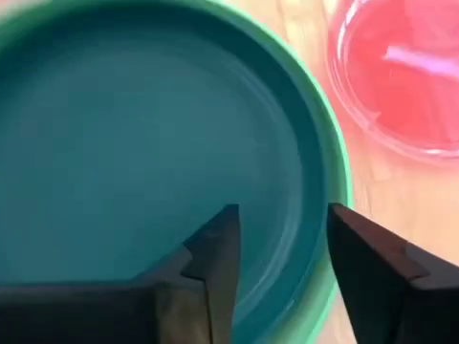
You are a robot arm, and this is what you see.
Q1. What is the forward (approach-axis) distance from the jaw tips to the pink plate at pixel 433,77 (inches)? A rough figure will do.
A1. 5 inches

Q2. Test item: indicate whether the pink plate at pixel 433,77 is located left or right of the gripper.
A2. Right

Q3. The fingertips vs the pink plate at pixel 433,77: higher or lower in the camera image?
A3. Lower

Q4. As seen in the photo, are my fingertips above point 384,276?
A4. Yes

